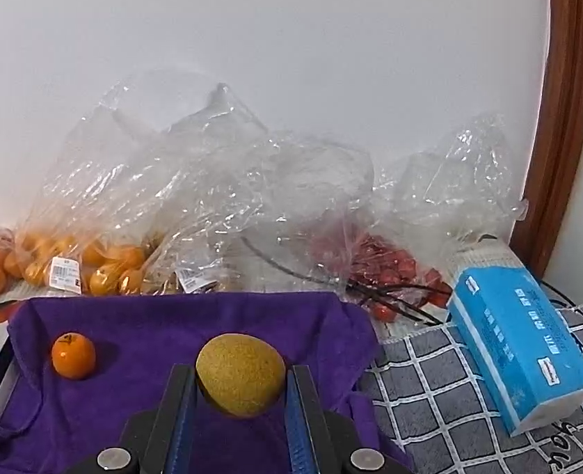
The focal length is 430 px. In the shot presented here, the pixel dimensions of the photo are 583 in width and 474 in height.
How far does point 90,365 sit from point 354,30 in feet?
1.465

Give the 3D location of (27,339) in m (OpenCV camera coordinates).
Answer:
(-0.257, 0.098, 0.354)

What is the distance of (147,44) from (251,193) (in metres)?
0.214

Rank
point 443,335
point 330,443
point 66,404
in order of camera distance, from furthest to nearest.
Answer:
point 443,335 > point 66,404 > point 330,443

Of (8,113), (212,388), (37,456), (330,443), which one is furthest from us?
(8,113)

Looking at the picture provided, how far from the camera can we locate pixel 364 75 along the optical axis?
478 mm

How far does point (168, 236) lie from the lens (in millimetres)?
428

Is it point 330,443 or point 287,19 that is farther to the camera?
point 287,19

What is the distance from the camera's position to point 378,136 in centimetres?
51.8

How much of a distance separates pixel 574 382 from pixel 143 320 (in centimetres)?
40.2

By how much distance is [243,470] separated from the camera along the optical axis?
0.284 meters

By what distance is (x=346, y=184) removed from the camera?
354mm

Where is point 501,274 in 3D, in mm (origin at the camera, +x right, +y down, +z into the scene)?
(204, 33, 379)

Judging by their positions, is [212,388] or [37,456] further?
[37,456]

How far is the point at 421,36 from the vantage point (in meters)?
0.459

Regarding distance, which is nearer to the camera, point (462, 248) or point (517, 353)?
point (517, 353)

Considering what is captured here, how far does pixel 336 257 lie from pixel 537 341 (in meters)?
0.208

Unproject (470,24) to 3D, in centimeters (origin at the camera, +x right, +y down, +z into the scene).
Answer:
(22.8, -26.4, 45.4)

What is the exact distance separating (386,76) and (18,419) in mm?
531

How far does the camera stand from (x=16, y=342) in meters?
0.341

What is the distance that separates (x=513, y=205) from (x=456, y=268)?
105 millimetres

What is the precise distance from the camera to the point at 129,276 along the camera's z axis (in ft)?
1.464

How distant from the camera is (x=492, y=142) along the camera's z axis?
17.61 inches
